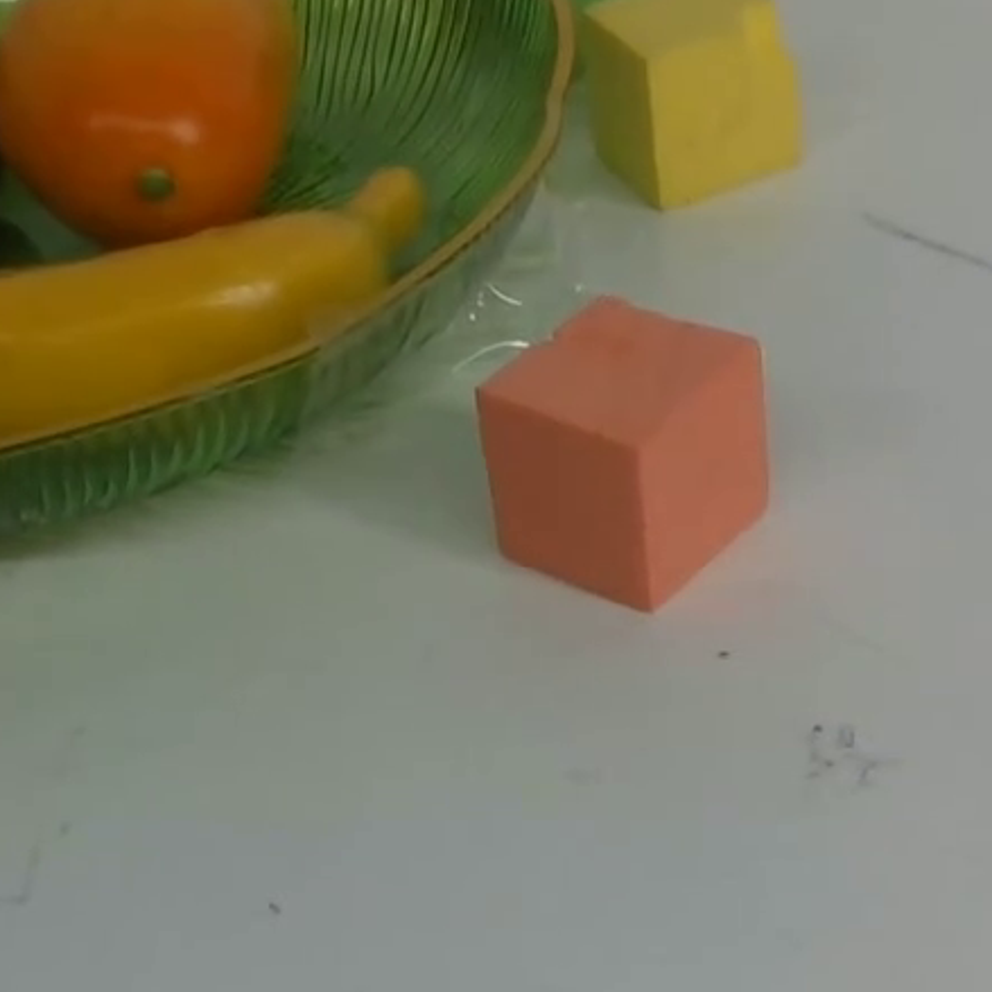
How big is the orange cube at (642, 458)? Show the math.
Physical size: about 5.3 cm
Opposite edges: (478, 411), (767, 494)
Size in pixels = sqrt((767 - 478)^2 + (494 - 411)^2) = 301 px
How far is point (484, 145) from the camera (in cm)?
45.2
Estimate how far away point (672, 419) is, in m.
0.330
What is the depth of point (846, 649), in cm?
33.4
